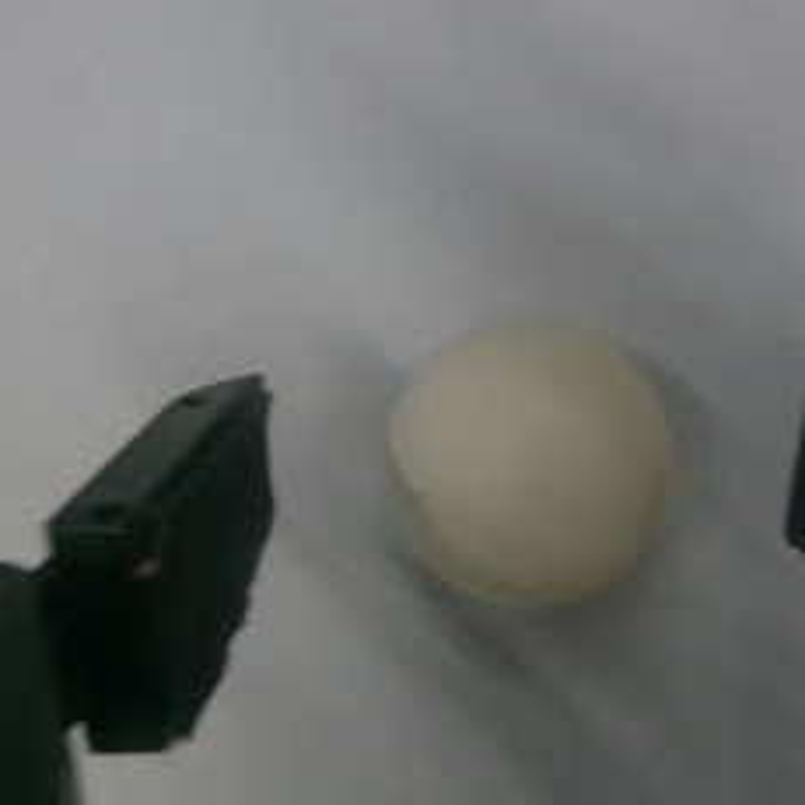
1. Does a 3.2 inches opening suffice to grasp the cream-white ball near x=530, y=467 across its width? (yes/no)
yes
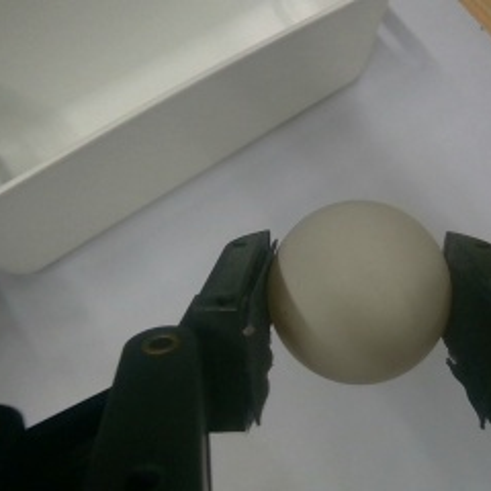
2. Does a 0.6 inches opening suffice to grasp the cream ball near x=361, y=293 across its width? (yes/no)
no
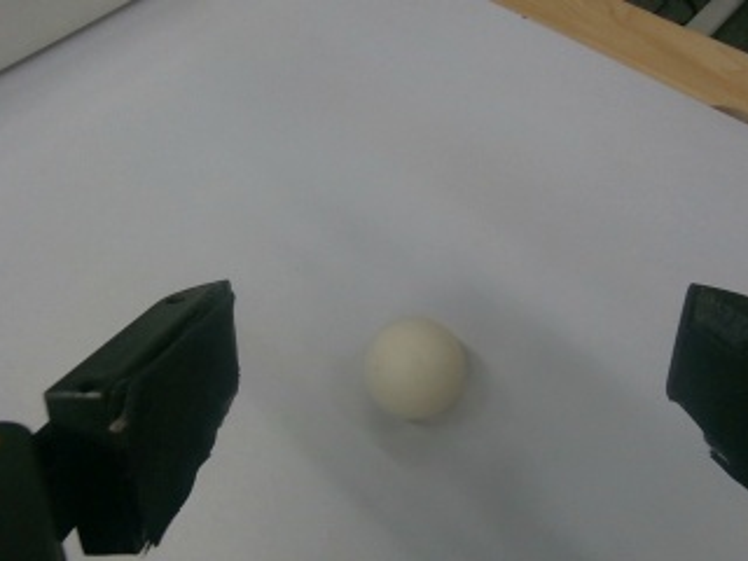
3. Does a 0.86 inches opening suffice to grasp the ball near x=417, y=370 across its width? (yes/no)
no
